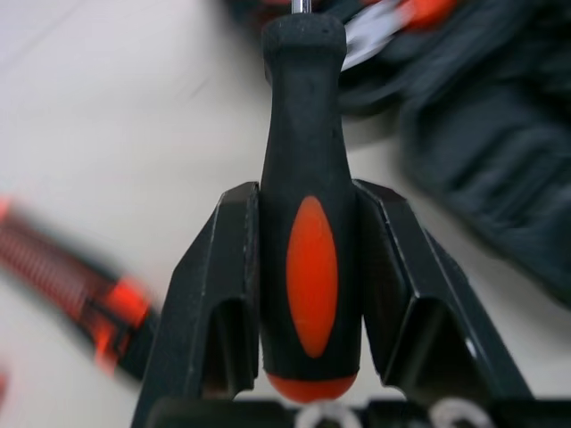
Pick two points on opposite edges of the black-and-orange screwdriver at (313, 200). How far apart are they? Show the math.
Physical span: about 2.1 cm
Endpoints: (259, 201), (356, 200)
Span in pixels = sqrt((356 - 259)^2 + (201 - 200)^2) = 97 px
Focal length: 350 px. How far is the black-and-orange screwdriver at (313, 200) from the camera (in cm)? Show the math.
Depth = focal length * physical span / span in pixels = 350 * 2.1 / 97 = 7.6 cm
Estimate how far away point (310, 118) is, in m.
0.08
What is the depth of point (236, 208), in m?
0.07
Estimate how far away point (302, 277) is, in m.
0.07
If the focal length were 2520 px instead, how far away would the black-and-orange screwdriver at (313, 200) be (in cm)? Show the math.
Depth = focal length * physical span / span in pixels = 2520 * 2.1 / 97 = 54.6 cm
